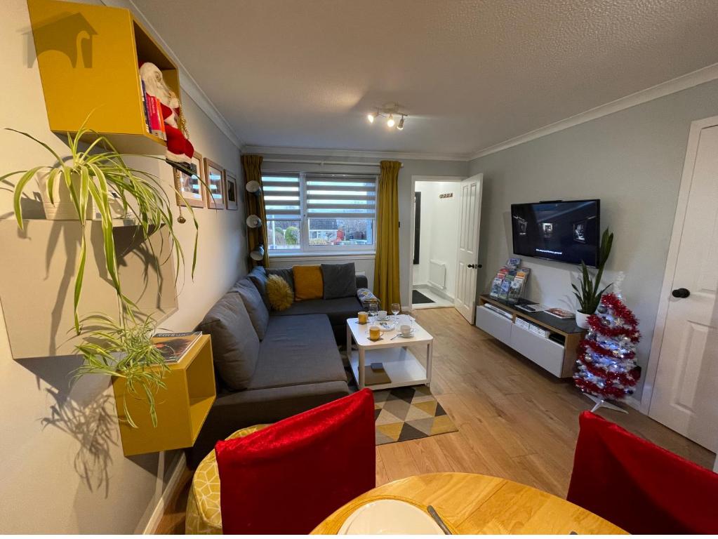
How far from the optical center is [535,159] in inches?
124

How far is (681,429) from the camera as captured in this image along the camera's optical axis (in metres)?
1.98

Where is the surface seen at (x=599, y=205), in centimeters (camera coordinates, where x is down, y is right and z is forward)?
(-54, 202, 240)

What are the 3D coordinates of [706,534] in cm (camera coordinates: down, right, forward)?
(64, 84, 69)

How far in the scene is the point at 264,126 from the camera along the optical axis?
2996 mm

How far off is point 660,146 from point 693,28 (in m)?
0.88

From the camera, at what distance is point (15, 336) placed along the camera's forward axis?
72 centimetres

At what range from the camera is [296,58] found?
1.69 metres

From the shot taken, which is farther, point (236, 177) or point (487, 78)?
point (236, 177)

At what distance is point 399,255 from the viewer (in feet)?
14.5

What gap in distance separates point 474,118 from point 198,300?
2859 mm

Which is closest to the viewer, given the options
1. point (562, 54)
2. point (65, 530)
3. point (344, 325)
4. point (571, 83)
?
point (65, 530)

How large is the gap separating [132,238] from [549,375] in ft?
10.9

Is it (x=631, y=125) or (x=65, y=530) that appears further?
(x=631, y=125)

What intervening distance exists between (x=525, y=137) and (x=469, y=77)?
70.6 inches

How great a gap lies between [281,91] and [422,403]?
8.76ft

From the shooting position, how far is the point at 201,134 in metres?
2.26

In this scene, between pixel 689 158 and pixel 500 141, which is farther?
pixel 500 141

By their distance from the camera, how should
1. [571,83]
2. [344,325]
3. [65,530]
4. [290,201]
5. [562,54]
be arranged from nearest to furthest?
1. [65,530]
2. [562,54]
3. [571,83]
4. [344,325]
5. [290,201]

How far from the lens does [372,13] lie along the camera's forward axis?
1.31m

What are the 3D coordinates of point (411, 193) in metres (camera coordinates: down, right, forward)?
(-1.16, 0.80, 4.36)

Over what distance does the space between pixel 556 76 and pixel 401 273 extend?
3.04 metres

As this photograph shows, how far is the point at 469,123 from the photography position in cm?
286
